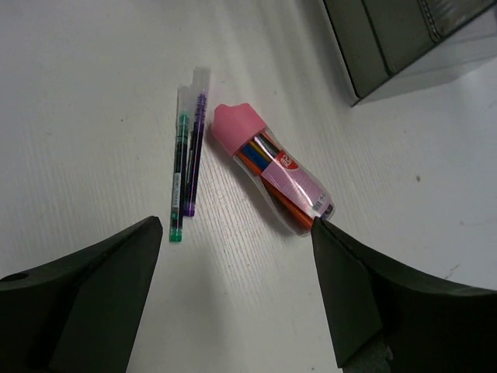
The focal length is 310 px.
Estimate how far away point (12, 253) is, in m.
0.23
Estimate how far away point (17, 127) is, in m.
0.24
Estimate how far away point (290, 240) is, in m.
0.29
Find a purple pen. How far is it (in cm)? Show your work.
Position in the image: (200, 74)
Edge pixels: (185, 215), (202, 67)
Size in pixels = sqrt((202 - 185)^2 + (215 - 67)^2) = 149 px
Physical size: about 14.3 cm
Depth = focal length * physical size / size in pixels = 310 * 14.3 / 149 = 29.8 cm
